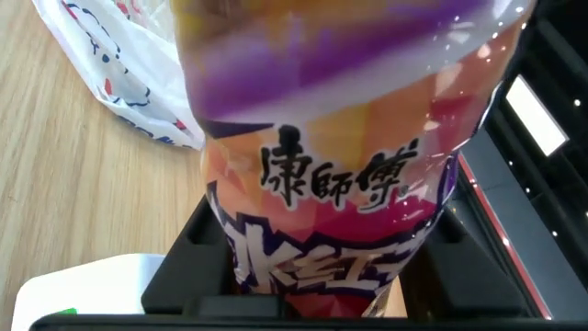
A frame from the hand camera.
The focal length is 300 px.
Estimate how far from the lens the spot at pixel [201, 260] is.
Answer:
It's about 0.076 metres away.
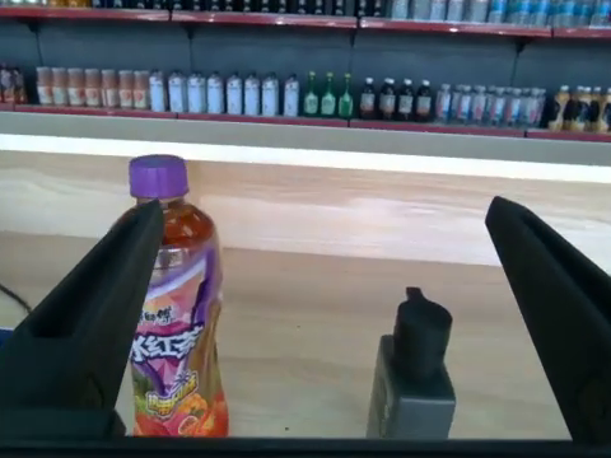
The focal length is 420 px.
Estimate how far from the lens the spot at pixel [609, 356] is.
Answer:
It's about 0.076 metres away.
